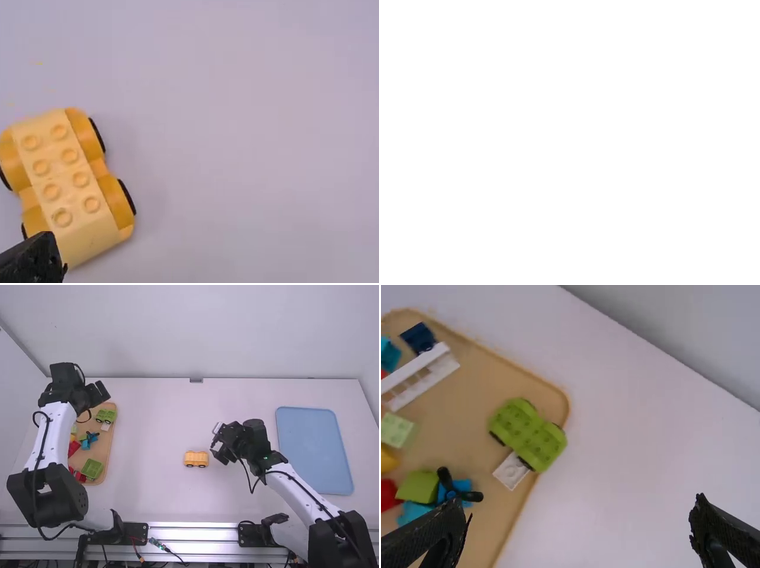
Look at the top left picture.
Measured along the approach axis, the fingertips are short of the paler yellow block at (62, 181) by 84mm.
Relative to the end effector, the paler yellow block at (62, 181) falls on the left.
